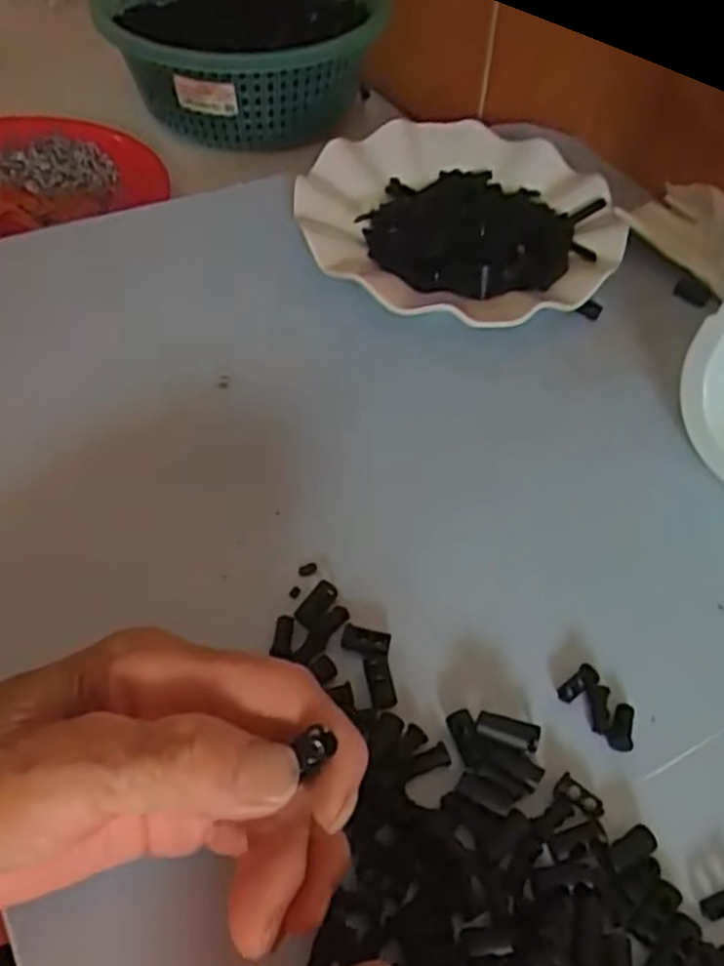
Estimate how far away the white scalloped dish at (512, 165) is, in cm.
44.1
